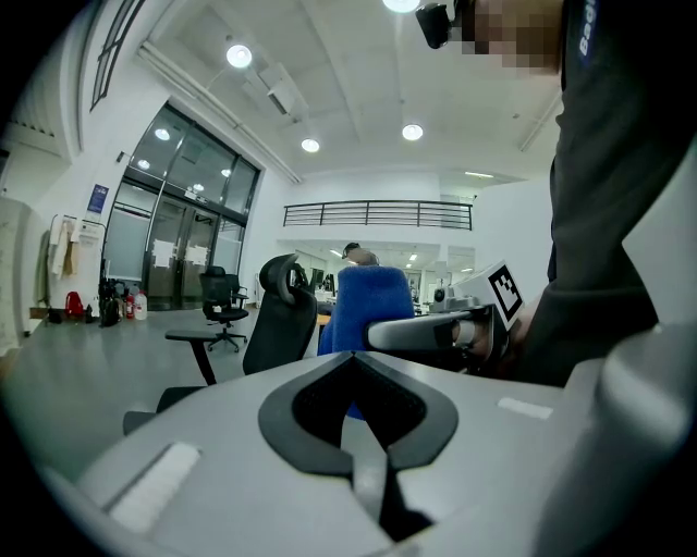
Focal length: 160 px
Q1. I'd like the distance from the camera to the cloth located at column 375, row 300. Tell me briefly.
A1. 0.5 feet from the camera.

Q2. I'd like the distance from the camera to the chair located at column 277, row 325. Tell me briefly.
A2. 1.9 feet from the camera.

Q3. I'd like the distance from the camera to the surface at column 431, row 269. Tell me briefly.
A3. 18.1 feet from the camera.

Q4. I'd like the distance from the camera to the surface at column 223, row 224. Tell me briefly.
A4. 12.5 feet from the camera.

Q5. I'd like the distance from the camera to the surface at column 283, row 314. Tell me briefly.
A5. 1.8 feet from the camera.

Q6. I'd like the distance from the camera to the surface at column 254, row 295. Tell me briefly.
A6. 15.4 feet from the camera.

